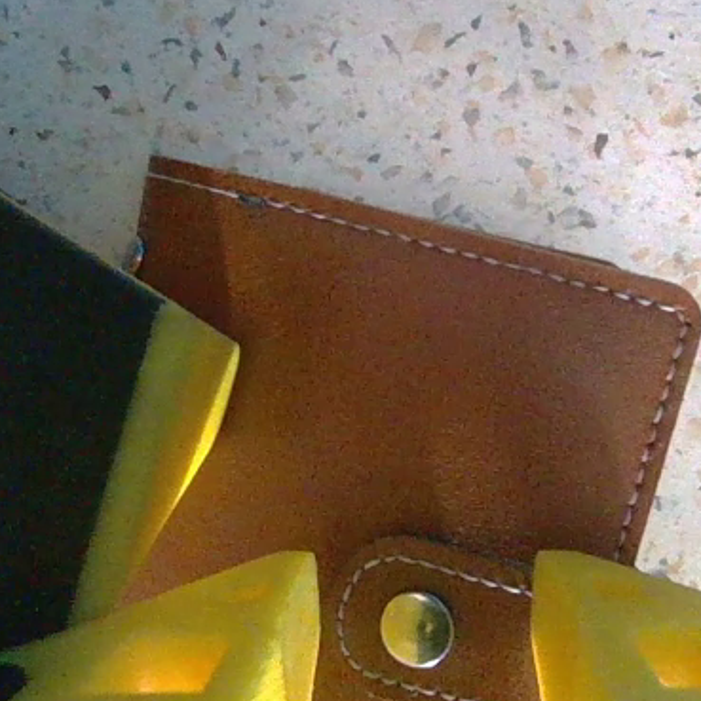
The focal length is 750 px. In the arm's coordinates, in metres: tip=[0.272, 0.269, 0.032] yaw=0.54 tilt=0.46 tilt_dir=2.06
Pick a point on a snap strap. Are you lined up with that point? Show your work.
Snap strap: at (420, 631)
Going straight down, the gripper lands at: (422, 570)
Offset right in the image ≈ 0.000 m
Offset up in the image ≈ -0.008 m
Image right, in the arm's axes = (cos(yaw), sin(yaw)) = (cos(0.54), sin(0.54)) = (0.858, 0.514)
Image up, in the arm's axes = (-sin(yaw), cos(yaw)) = (-0.514, 0.858)
Move = offset right × image right + offset up × image up = 0.000 × (0.858, 0.514) + (-0.008) × (-0.514, 0.858) = (0.004, -0.007) m
Goal = tip + move = (0.272, 0.269) + (0.004, -0.007) = (0.276, 0.262) m
Distance to move = √(0.004² + (-0.007)²) = 0.008 m
Lined up (within 0.02 m)? 0.008 < 0.02, so yes
